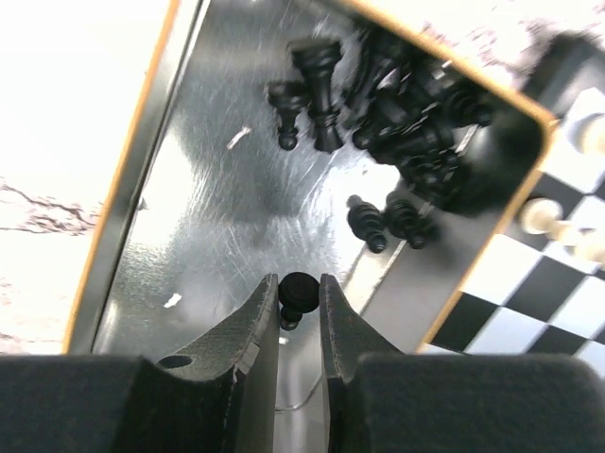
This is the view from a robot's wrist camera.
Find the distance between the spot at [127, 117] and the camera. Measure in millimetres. 154 mm
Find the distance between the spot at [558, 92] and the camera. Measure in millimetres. 147 mm
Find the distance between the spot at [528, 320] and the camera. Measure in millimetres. 197 mm
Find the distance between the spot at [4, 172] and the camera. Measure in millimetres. 160 mm
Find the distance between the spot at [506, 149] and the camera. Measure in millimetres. 141 mm
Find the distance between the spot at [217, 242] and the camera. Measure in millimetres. 178 mm
